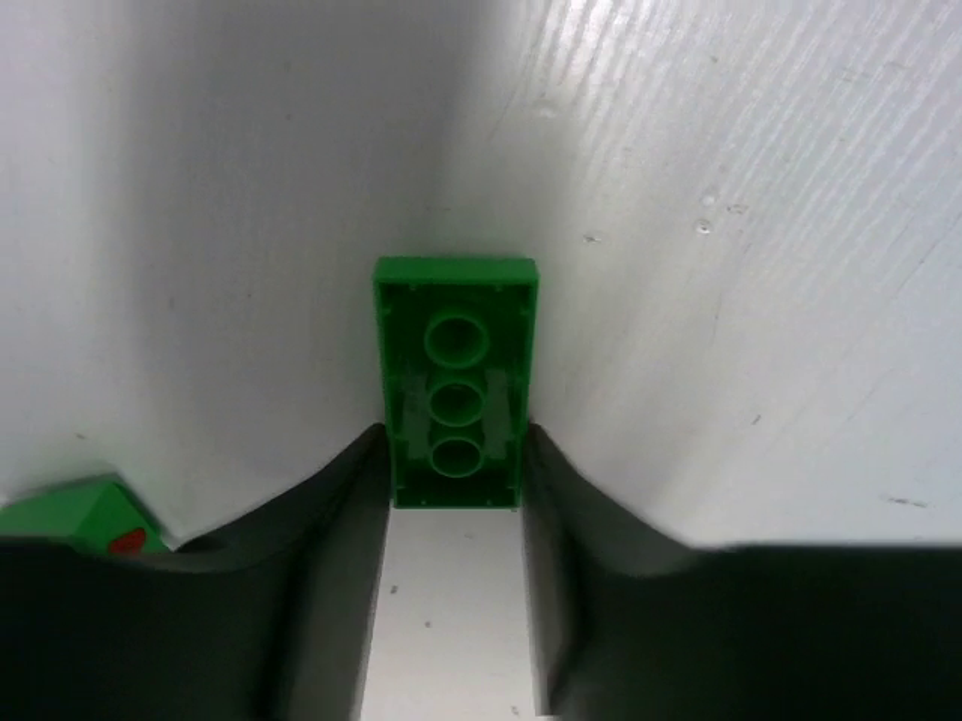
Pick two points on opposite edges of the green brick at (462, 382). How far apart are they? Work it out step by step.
Actual span ≈ 3.1 cm
Endpoints: (384, 382), (528, 382)
Apparent span = 528 − 384 = 144 px
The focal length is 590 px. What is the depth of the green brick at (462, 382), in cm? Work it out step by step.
Distance = focal length × actual span ÷ apparent span = 590 × 3.1 ÷ 144 = 12.7 cm
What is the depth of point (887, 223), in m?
0.12
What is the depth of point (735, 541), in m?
0.18
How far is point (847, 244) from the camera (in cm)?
12.2
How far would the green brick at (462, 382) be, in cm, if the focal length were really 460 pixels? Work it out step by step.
Distance = focal length × actual span ÷ apparent span = 460 × 3.1 ÷ 144 = 9.9 cm
